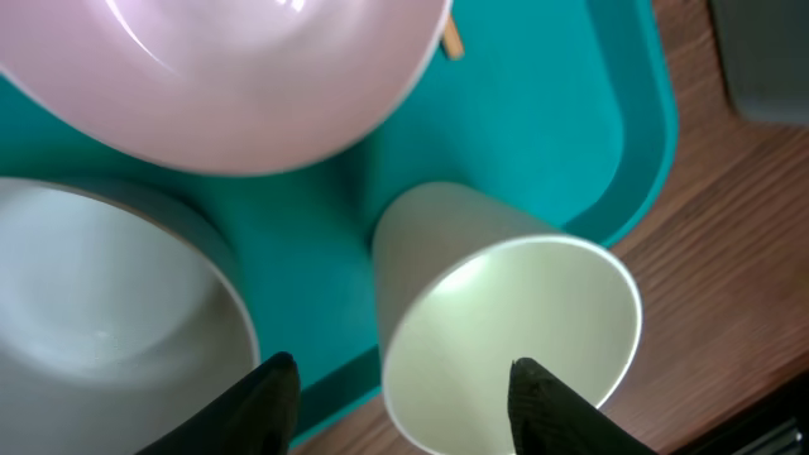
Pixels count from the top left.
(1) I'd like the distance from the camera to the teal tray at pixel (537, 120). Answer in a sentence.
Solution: That's 7.0 in.
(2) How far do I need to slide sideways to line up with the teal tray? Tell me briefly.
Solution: About 2.3 in right, I think.
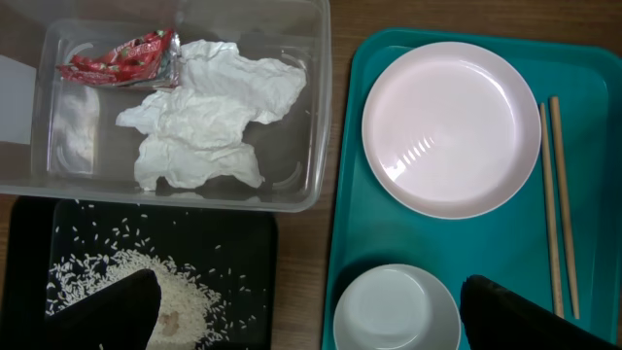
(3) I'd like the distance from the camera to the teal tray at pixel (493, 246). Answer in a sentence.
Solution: That's 13.6 in.
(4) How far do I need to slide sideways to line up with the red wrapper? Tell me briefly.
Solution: About 7.0 in left, I think.
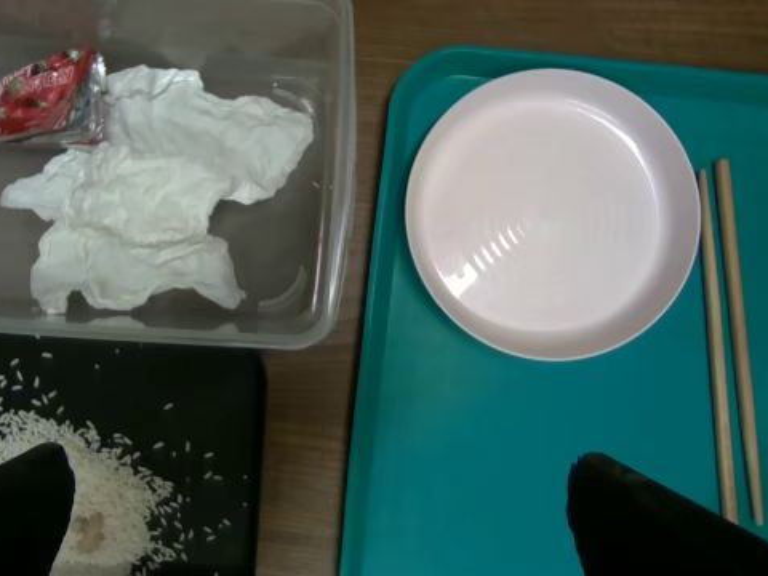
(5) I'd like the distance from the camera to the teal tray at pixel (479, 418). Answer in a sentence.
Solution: That's 13.6 in.
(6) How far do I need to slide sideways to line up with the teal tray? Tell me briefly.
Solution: About 4.1 in right, I think.
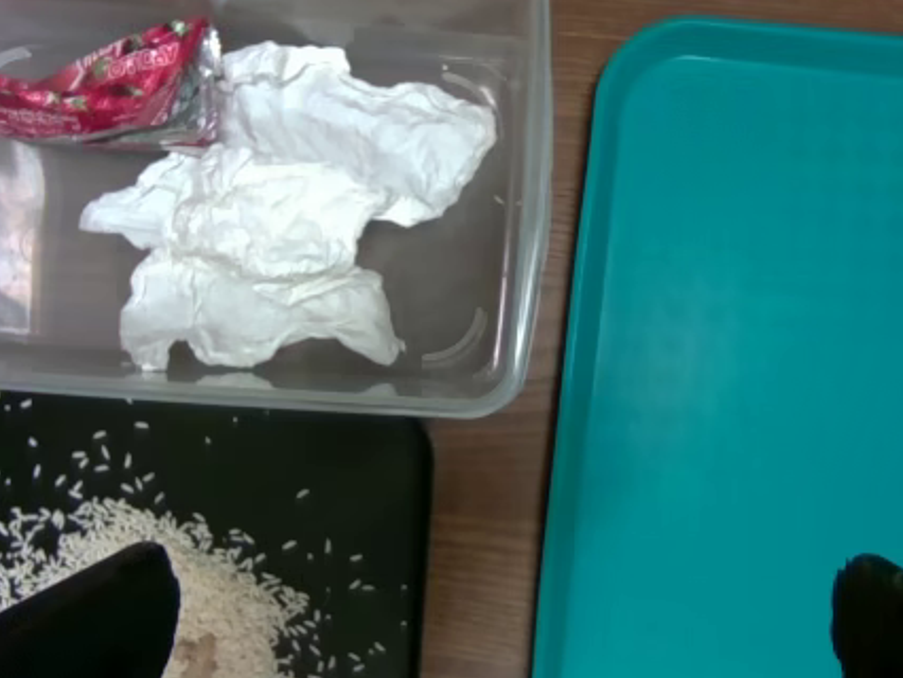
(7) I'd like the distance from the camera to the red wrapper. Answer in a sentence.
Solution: That's 12.5 in.
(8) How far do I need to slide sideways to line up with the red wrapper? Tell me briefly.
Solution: About 7.0 in left, I think.
